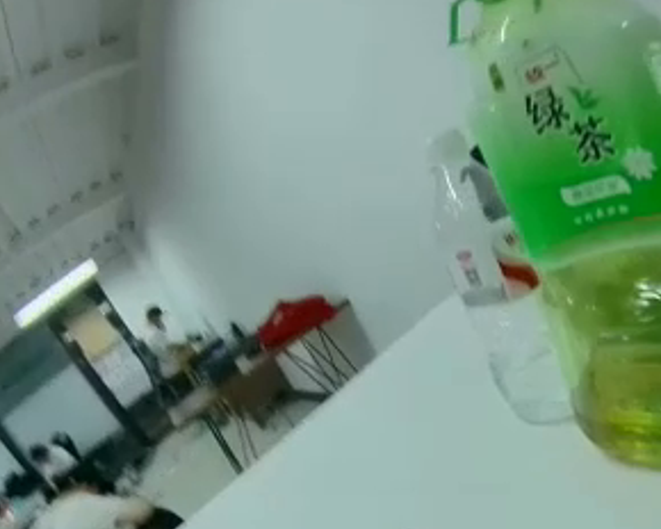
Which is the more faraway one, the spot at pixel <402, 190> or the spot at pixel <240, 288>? spot at pixel <240, 288>
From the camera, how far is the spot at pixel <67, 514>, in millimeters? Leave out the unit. 883
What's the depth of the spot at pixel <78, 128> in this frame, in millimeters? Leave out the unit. 2389
